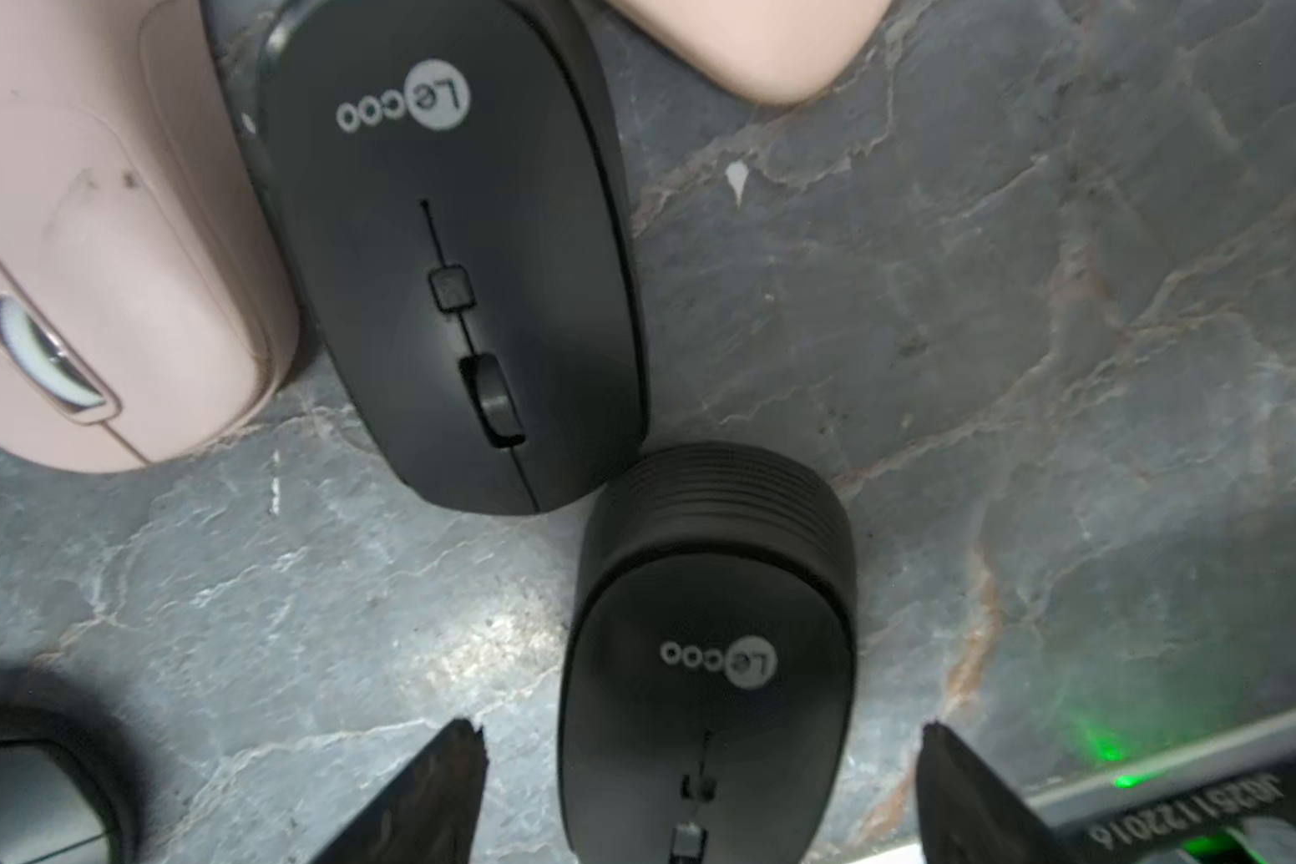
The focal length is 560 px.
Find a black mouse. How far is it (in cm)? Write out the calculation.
Location: (437, 133)
Endpoints: (291, 261), (623, 188)
Apparent size = √((623 − 291)² + (261 − 188)²) = 340 px
True size ≈ 5.6 cm
Distance from the camera = focal length × true size ÷ apparent size = 560 × 5.6 ÷ 340 = 9.2 cm
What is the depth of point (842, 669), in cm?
10.7
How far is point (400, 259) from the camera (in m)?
0.092
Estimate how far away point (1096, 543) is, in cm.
13.0
